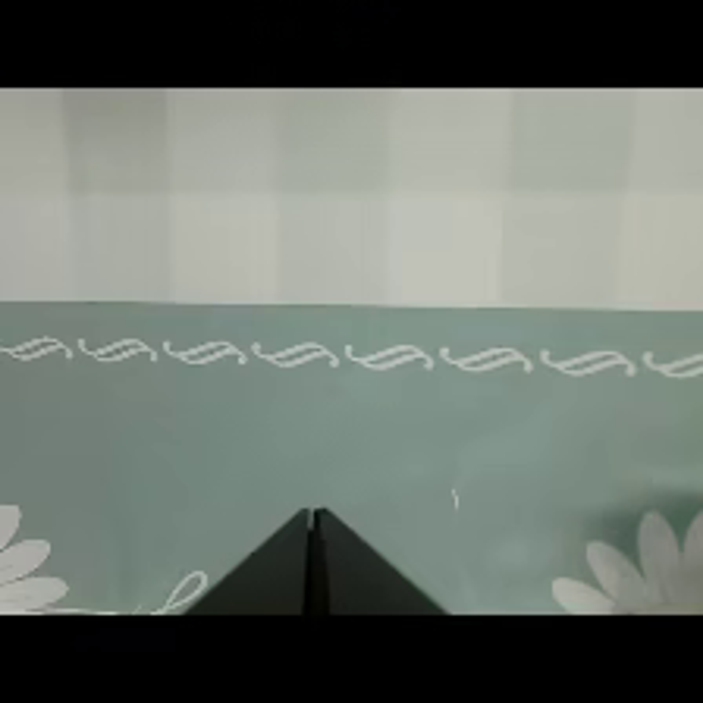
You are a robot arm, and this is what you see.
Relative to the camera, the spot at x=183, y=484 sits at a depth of 30.8 cm.
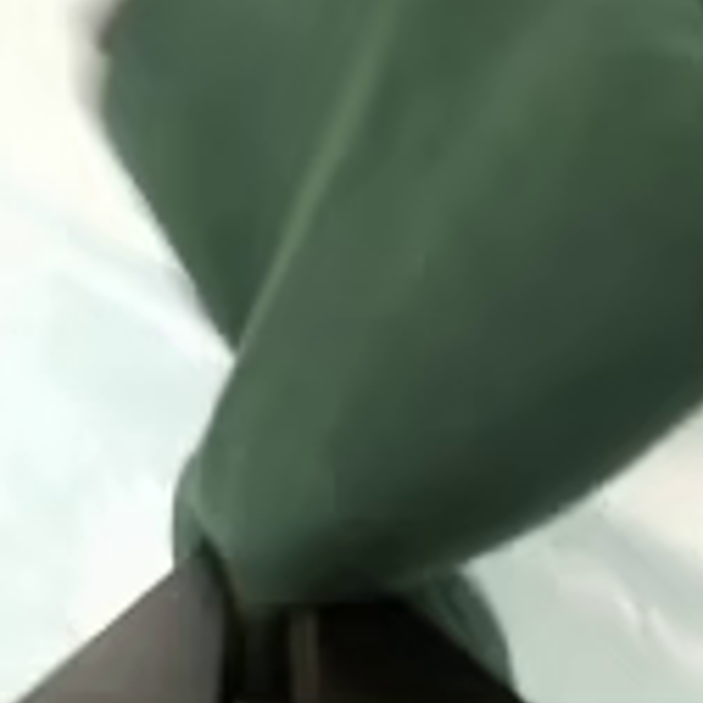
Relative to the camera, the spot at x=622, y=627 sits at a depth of 32.4 cm.
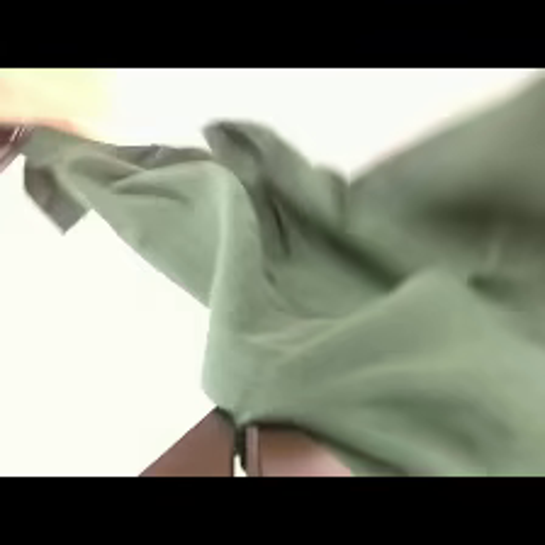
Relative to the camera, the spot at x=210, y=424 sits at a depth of 16.5 cm.
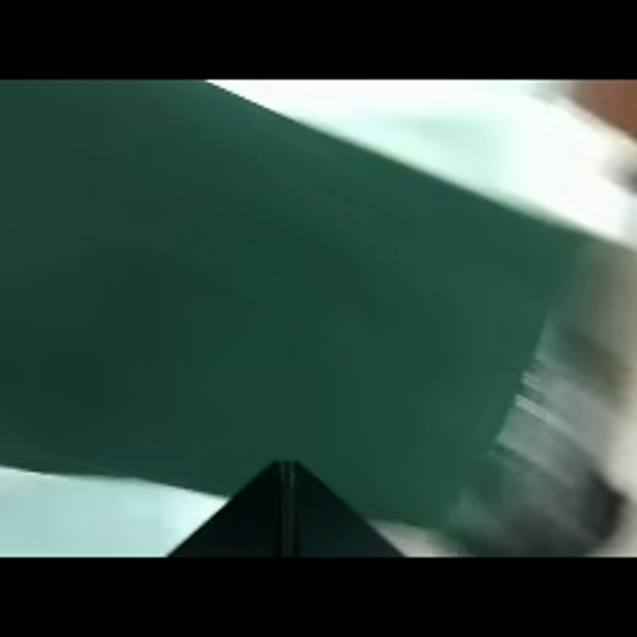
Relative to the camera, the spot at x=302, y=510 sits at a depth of 15.8 cm.
